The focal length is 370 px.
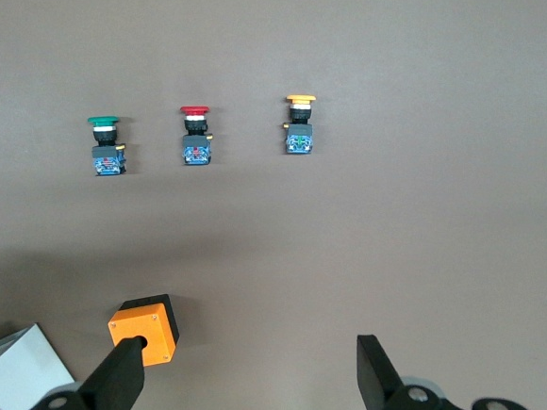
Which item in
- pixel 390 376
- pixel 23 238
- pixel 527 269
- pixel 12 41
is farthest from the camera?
pixel 527 269

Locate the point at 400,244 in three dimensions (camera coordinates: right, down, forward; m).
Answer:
(0.196, 0.061, 0.561)

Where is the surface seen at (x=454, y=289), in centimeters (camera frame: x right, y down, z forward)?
(29.1, 13.7, 58.2)

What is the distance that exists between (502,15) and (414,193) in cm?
26.5

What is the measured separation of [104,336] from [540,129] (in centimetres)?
73.6

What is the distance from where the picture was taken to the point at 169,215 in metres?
0.537

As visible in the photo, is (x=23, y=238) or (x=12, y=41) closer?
(x=12, y=41)

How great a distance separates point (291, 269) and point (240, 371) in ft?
0.655

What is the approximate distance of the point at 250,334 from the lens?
585 mm

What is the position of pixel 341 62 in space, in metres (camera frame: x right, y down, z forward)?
(0.093, -0.195, 0.500)

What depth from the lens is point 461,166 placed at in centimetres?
53.8

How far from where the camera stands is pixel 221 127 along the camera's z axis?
512mm

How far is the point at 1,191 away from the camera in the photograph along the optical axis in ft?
1.700

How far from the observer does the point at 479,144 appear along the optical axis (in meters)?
0.532

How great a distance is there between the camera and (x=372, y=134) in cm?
52.3

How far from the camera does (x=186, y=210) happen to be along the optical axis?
53.6cm

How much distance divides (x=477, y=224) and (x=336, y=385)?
0.350 metres

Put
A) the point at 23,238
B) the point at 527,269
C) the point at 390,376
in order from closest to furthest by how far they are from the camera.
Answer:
the point at 390,376 < the point at 23,238 < the point at 527,269

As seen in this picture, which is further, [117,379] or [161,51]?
[161,51]

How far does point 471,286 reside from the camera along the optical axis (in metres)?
0.582

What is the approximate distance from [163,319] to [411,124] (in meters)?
0.453

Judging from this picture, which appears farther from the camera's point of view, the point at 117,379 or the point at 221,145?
the point at 221,145

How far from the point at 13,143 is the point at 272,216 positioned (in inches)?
14.80
